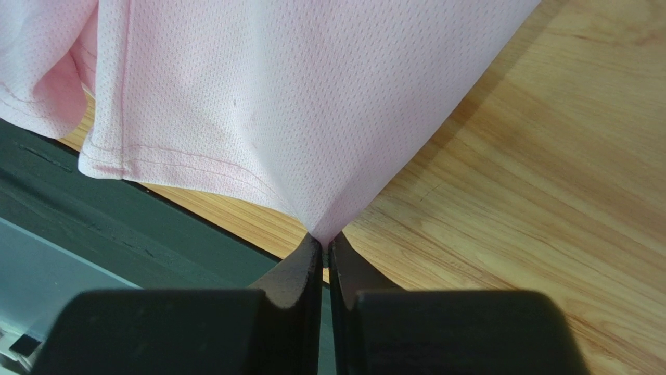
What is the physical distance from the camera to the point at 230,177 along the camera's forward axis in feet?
0.485

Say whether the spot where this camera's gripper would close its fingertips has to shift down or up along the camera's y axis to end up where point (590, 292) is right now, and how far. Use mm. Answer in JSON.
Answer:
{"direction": "down", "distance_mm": 27}

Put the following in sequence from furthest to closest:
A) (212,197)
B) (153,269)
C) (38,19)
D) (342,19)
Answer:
(153,269) > (212,197) > (38,19) > (342,19)

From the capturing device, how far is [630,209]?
0.111 metres

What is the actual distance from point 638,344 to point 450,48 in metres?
0.163

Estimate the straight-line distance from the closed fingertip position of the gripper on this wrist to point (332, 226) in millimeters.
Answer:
24

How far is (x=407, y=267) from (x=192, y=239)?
12.6 centimetres

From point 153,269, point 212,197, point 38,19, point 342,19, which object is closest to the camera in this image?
point 342,19

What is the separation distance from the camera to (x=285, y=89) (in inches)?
4.07

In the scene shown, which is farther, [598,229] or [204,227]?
[204,227]

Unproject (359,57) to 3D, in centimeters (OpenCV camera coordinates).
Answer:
(0.9, -3.6, 9.3)

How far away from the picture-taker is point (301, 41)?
95 mm

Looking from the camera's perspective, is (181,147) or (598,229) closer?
(598,229)

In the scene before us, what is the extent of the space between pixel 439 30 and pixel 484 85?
2.5 cm

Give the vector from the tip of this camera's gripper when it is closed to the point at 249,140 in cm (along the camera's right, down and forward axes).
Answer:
(-3.1, -3.5, -1.8)

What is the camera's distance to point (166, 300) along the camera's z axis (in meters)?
0.033

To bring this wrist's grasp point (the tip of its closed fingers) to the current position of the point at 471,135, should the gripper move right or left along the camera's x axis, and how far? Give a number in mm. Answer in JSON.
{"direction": "right", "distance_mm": 48}

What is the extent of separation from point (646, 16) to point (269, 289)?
0.360 feet

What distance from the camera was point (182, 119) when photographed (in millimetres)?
134

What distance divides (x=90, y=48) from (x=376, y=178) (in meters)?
0.119

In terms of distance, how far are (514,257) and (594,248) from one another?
2.7 centimetres

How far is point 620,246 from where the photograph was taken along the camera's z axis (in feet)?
0.397

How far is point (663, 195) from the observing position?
0.344 feet

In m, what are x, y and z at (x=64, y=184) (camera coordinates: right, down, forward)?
(-0.163, -0.001, 0.204)

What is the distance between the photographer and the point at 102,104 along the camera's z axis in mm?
129

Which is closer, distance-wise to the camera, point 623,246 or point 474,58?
point 474,58

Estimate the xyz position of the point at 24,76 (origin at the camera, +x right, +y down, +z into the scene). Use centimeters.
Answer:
(-10.9, -4.0, 11.9)
